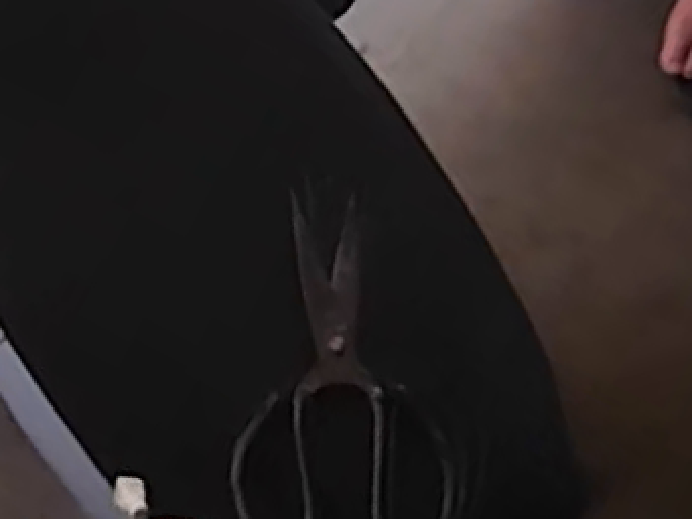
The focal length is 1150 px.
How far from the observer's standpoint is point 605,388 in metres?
1.60

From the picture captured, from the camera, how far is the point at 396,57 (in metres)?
1.74

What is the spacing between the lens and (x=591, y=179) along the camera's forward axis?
178.8 centimetres

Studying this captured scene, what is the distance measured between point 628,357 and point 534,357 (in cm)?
87.4

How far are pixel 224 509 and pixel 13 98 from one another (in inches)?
12.13

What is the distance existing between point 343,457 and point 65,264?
0.700ft

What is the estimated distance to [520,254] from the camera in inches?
65.65

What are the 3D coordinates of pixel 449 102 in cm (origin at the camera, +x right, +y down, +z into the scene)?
(15.0, -23.4, 173.8)

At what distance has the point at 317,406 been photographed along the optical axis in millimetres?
708

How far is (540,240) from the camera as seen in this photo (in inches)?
65.90

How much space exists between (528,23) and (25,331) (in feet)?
4.01

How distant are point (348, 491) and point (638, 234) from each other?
122.2 centimetres

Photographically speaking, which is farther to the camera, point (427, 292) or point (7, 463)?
point (7, 463)

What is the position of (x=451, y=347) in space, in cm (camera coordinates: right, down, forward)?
(6.3, 5.3, 73.8)

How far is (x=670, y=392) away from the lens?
1.57 m

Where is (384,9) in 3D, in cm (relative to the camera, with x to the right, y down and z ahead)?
(5.8, -38.3, 176.2)

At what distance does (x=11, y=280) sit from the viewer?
2.452ft

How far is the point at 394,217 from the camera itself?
749mm

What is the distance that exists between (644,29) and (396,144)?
1.15m
